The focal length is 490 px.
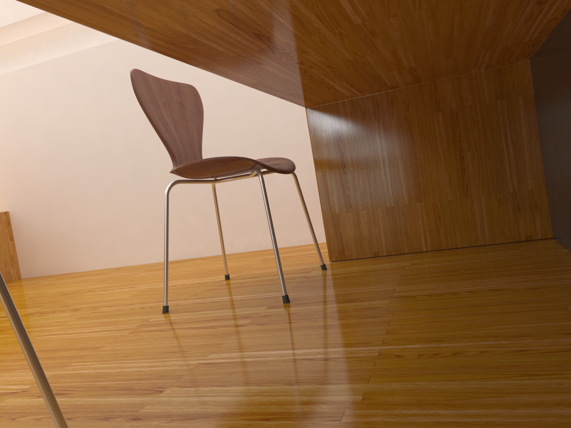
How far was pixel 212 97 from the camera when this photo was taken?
2.49m

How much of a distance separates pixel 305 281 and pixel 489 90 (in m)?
0.83

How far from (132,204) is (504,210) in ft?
6.23

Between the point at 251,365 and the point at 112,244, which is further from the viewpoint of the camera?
the point at 112,244

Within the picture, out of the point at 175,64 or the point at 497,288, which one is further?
the point at 175,64

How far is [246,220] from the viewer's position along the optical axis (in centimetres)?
250

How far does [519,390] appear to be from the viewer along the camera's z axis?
61 cm

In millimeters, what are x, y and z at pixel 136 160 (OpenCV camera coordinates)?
(-804, -290, 2665)

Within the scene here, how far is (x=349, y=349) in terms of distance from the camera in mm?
848

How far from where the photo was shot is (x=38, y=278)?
283 centimetres

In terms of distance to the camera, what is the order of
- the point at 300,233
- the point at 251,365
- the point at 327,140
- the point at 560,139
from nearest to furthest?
the point at 251,365, the point at 560,139, the point at 327,140, the point at 300,233

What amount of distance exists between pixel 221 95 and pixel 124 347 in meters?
1.64

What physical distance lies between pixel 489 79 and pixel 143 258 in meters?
1.96

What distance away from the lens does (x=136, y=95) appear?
4.45 feet

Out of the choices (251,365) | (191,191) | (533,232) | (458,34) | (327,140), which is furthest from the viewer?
(191,191)

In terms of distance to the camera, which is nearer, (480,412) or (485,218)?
(480,412)

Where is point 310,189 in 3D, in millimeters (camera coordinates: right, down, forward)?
(122, -119, 2377)

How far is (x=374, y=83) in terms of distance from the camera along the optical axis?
149 cm

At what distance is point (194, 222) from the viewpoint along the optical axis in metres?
2.59

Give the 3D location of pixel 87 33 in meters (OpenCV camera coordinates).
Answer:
(-1.18, -1.07, 2.94)

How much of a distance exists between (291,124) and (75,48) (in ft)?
5.03

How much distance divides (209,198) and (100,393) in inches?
69.4

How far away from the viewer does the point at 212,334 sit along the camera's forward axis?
108cm
